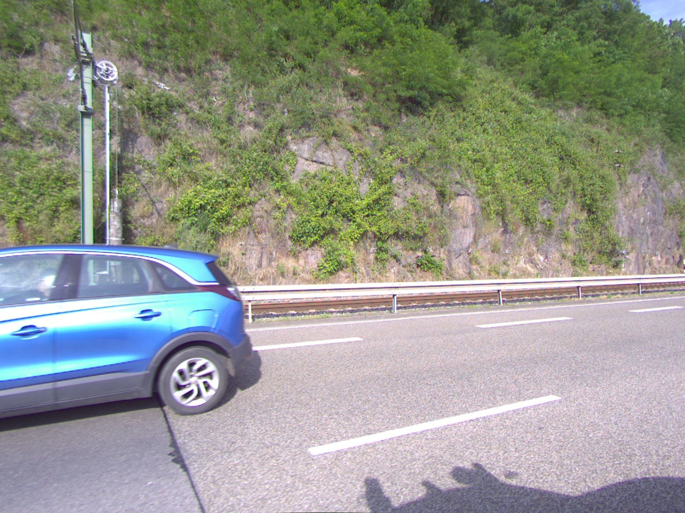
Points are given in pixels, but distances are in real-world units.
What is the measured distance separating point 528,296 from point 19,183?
16.4 metres

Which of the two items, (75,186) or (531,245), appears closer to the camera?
(75,186)

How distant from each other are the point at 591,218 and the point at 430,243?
46.9 ft

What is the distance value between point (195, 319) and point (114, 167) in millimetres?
12985

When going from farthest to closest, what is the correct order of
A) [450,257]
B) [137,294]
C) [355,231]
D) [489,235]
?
[489,235] → [450,257] → [355,231] → [137,294]

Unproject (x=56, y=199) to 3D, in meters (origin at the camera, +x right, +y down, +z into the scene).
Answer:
(-9.05, -1.74, 13.02)

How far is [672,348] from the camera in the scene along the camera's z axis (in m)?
6.71

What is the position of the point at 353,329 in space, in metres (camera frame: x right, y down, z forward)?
(0.19, 1.31, 7.83)

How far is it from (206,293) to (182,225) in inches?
439

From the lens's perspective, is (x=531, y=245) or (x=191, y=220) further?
(x=531, y=245)

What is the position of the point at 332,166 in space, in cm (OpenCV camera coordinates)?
(-43, -372, 1822)

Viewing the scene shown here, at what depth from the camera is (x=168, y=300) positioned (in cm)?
381

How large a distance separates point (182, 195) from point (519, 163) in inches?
766

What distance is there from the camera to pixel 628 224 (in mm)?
30799

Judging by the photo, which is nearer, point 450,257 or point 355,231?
point 355,231

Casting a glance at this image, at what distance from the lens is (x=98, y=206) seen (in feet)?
43.7

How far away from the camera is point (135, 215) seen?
1391 centimetres

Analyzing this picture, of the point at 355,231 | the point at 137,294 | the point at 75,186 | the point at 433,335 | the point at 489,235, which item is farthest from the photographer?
the point at 489,235

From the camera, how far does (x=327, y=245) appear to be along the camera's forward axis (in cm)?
1705

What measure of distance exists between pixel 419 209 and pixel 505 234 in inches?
270

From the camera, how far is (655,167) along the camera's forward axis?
3667 centimetres

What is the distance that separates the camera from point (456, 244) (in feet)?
70.1

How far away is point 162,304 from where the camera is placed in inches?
150
